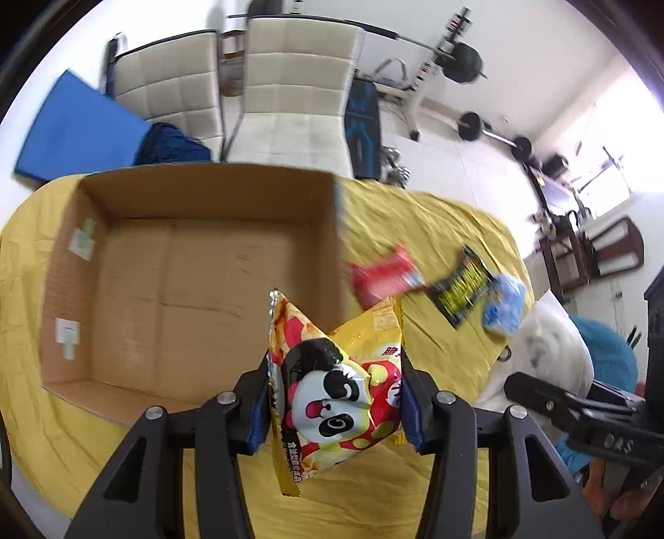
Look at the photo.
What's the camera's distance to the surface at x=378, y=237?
0.360 metres
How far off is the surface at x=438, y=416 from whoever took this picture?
0.072 metres
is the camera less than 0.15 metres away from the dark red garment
no dark red garment in view
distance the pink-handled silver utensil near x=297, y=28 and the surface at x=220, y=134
can't see any pink-handled silver utensil
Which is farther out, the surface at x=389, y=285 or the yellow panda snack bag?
the surface at x=389, y=285
